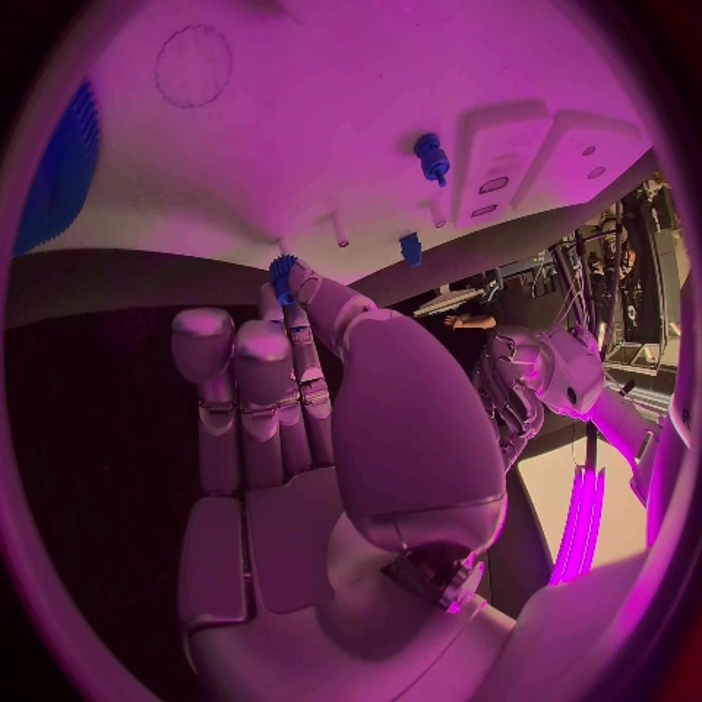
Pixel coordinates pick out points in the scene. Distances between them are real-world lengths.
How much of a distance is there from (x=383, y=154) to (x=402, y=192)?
0.037 metres

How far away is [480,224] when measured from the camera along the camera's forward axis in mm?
164

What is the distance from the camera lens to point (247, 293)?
19.0cm

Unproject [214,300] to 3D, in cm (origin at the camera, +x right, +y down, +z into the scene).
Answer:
(-13.8, -4.2, 17.8)

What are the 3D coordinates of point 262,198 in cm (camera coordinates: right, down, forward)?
(-4.2, -6.1, 8.3)

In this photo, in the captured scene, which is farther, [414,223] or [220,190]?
[414,223]

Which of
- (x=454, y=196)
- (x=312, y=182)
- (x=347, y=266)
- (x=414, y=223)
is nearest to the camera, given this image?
(x=312, y=182)

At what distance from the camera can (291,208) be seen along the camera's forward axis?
99 millimetres

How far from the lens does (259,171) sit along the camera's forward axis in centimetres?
6.8

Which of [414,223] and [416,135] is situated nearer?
[416,135]

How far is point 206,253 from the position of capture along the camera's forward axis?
0.333 feet

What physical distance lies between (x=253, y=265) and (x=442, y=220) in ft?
0.484

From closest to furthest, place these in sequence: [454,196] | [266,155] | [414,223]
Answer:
[266,155] → [454,196] → [414,223]

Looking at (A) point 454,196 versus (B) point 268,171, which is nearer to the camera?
(B) point 268,171

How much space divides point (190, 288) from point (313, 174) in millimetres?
136

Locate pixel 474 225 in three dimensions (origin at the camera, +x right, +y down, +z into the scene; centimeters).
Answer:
(14.1, -10.9, 17.2)

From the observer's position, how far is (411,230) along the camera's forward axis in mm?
167

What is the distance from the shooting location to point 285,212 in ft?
0.329

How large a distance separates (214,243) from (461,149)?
0.491 ft

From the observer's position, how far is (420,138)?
0.071m

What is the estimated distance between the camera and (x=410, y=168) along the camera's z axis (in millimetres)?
91

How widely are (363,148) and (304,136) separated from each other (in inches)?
1.12

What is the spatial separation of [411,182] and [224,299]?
0.192 meters
